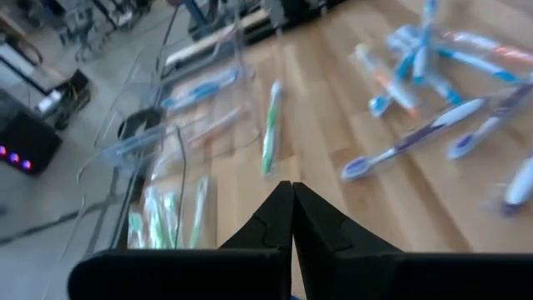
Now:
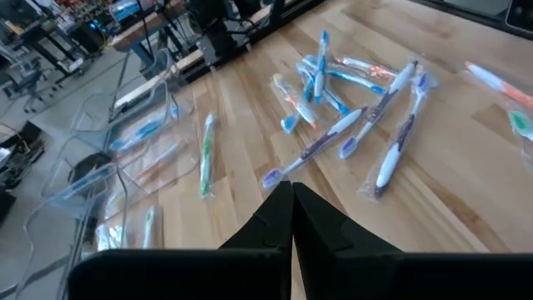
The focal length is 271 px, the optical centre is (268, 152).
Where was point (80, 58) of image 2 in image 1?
[129, 11]
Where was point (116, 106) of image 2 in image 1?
[168, 62]
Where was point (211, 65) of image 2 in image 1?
[279, 27]
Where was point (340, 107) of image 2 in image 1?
[450, 93]
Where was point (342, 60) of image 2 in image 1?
[452, 35]
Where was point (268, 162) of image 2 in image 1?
[348, 147]
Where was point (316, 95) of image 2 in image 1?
[417, 75]
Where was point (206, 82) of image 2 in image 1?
[270, 46]
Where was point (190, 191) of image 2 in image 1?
[249, 166]
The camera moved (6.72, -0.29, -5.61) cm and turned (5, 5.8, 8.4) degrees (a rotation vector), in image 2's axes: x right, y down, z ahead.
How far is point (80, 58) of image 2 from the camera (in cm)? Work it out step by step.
In image 1: (129, 11)
Lens distortion: small
Without the rotation = (129, 11) rotated by (-5, -5.8, -8.4) degrees = (80, 56)
Disparity in y = 56 - 58 = -2 px, too small to triangulate
Depth by eye: about 501.6 cm
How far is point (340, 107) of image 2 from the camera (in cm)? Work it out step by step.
In image 1: (450, 93)
Lens distortion: small
Without the rotation = (450, 93) rotated by (-5, -5.8, -8.4) degrees = (402, 98)
Disparity in x = 402 - 340 = 62 px
Pixels from centre = 402 - 268 = 134 px
Depth = (focal length * move right - pixels from centre * move ahead) / disparity = (271 * 6.72 - 134 * (-5.61)) / 62 = (1821.12 - (-751.74)) / 62 = 2572.86 / 62 = 41.5 cm
